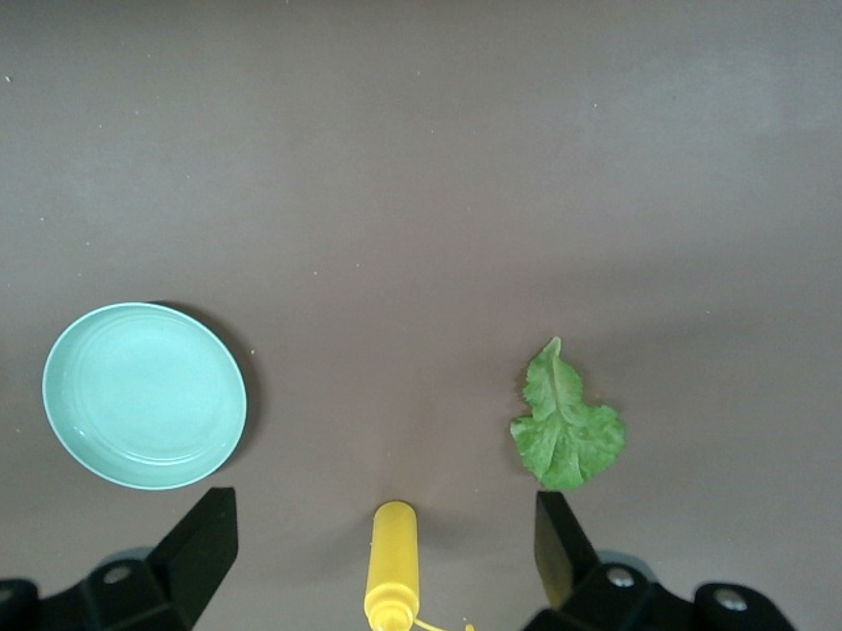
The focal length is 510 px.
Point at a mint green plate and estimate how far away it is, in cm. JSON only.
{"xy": [145, 391], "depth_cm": 52.5}
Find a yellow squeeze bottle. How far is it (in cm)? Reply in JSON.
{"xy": [392, 601], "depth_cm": 42.5}
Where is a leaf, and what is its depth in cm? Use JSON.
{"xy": [571, 439], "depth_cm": 55.1}
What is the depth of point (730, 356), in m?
0.549
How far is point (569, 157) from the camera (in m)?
0.498
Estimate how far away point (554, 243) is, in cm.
51.5
